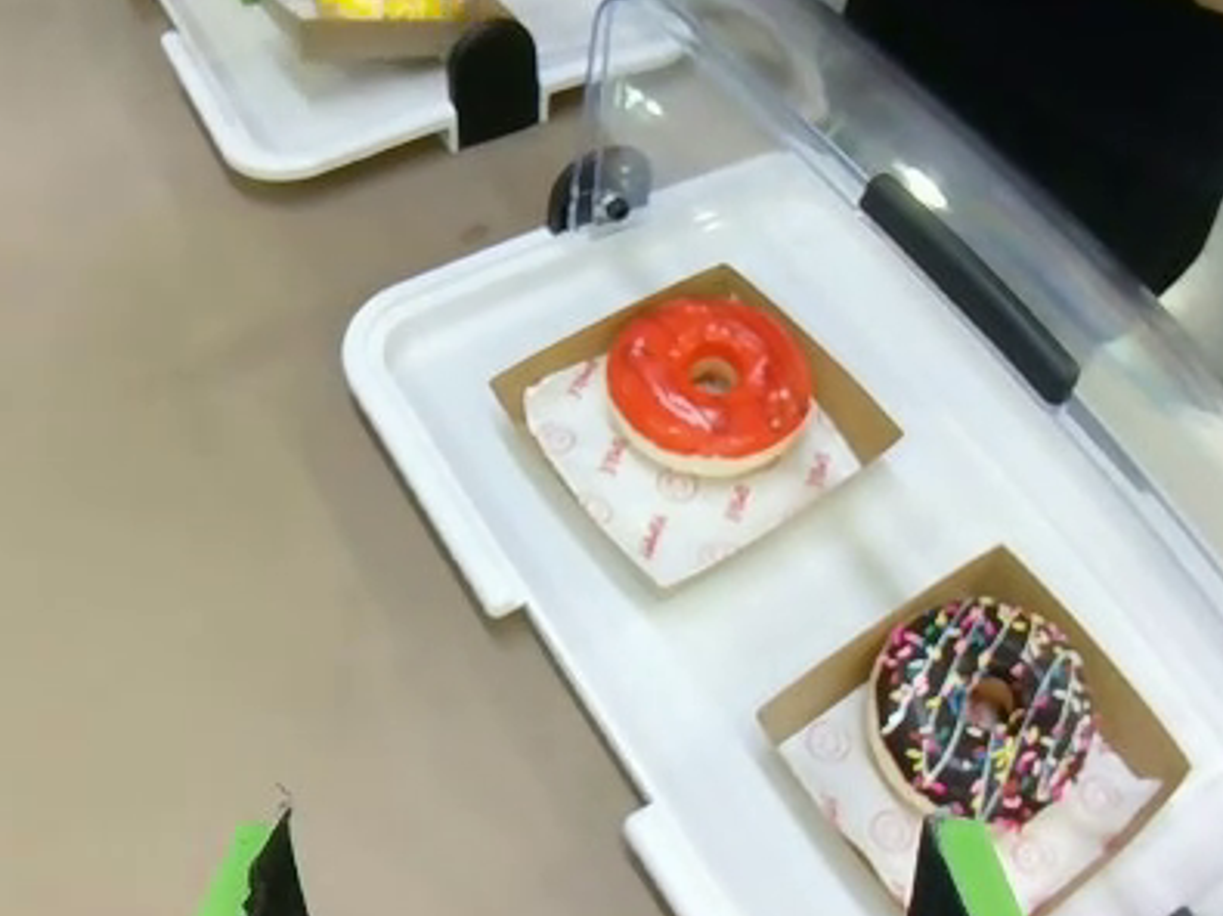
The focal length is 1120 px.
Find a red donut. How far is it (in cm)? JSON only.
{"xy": [710, 379], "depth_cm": 49.9}
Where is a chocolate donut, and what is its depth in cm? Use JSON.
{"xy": [986, 725], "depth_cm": 41.3}
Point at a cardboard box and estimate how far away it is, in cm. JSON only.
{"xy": [998, 574], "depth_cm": 45.4}
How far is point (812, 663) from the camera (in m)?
0.463
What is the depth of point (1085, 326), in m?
0.319
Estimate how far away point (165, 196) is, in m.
0.597
